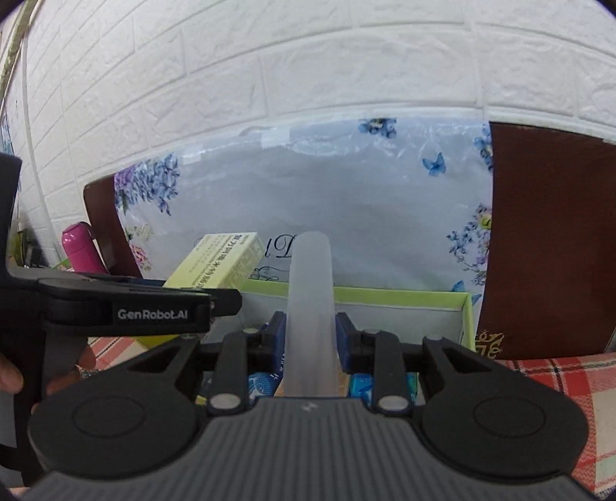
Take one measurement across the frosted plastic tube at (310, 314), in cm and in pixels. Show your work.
Real span ≈ 2.2 cm
Edges: (287, 314), (333, 314)
Span in pixels = 333 - 287 = 46 px
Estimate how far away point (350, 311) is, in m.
0.29
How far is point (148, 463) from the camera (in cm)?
3.3
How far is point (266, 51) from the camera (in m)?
0.23
